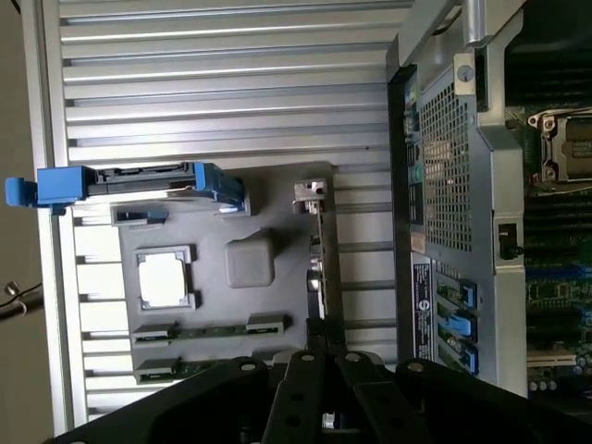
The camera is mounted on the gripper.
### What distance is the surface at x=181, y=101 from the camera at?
36.5 cm.

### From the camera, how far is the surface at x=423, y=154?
30.5 cm.

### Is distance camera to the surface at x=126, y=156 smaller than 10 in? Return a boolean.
False

